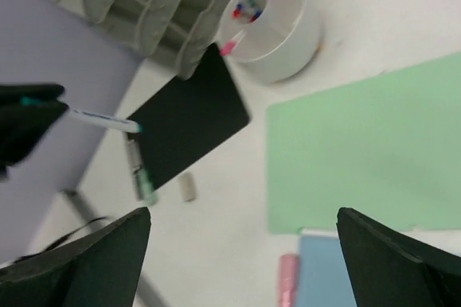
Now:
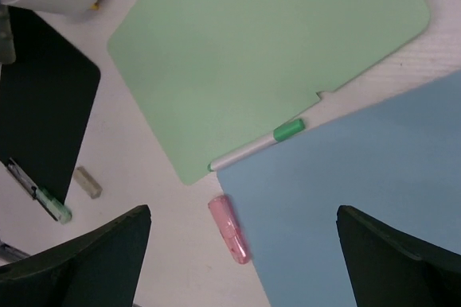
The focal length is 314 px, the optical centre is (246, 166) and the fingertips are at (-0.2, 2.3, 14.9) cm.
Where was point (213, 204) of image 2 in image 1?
[284, 258]
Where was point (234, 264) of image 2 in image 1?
out of view
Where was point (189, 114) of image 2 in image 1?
[305, 185]
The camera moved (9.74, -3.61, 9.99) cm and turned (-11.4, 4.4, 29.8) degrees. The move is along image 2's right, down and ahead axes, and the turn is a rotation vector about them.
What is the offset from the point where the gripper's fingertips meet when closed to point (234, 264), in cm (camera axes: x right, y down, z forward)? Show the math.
Same point in image 1: out of view, so can't triangulate
Depth ≈ 38.8 cm
Right of the camera = (x − centre x) × depth ÷ focal length = (234 − 246) × 38.8 ÷ 314 = -1.5 cm
Down from the camera = (y − centre y) × depth ÷ focal length = (264 − 166) × 38.8 ÷ 314 = 12.1 cm
From the fingertips = (right, down, depth) − fingertips = (-1.5, 12.1, 38.8) − (-0.2, 2.3, 14.9) = (-1.3, 9.8, 23.9) cm
Between the fingers? no
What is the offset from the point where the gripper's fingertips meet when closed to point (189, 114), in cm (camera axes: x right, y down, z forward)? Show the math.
Same point in image 1: (305, 185)
Lens distortion: small
Corrected for the turn = (305, 185) rotated by (11.4, -4.4, -29.8) degrees = (268, 99)
Disparity in x = 268 − 189 = 79 px
Pixels from centre = 268 − 246 = 22 px
Depth = (focal length × move right − pixels from centre × move ahead) ÷ disparity = (314 × 9.74 − 22 × 9.99) ÷ 79 = (3058.36 − 219.78) ÷ 79 = 2838.58 ÷ 79 = 35.9 cm
Right of the camera = (x − centre x) × depth ÷ focal length = (189 − 246) × 35.9 ÷ 314 = -6.5 cm
Down from the camera = (y − centre y) × depth ÷ focal length = (114 − 166) × 35.9 ÷ 314 = -5.9 cm
From the fingertips = (right, down, depth) − fingertips = (-6.5, -5.9, 35.9) − (-0.2, 2.3, 14.9) = (-6.3, -8.2, 21.0) cm
Between the fingers? no
